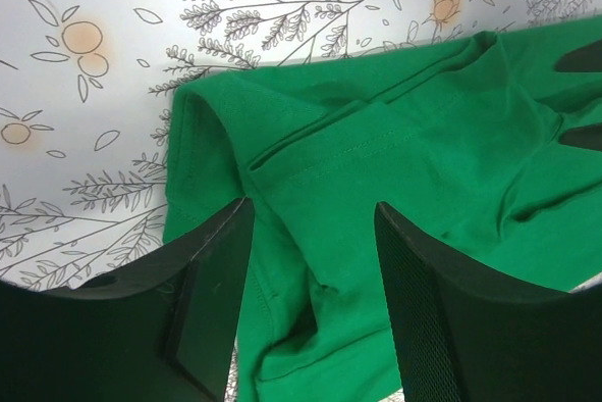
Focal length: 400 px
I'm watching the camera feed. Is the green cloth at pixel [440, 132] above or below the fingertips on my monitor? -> Above
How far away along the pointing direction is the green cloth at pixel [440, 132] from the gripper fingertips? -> 0.067 meters
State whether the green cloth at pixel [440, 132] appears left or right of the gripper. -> Right
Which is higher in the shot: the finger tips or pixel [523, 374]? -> The finger tips
